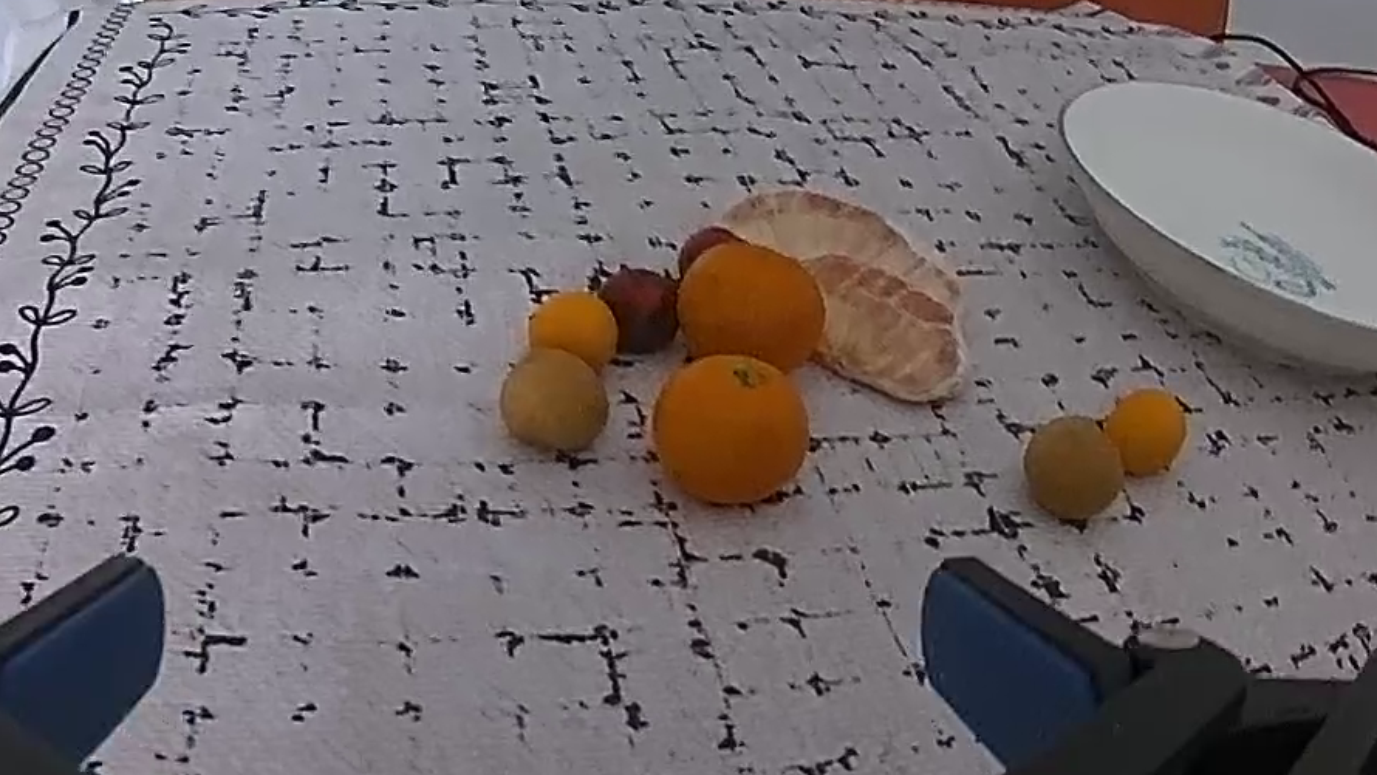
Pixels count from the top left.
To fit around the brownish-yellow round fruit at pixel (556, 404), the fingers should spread 0.03 metres.
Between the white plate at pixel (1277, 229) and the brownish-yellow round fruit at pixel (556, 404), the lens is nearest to the brownish-yellow round fruit.
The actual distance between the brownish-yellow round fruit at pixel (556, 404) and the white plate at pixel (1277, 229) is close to 0.35 metres.
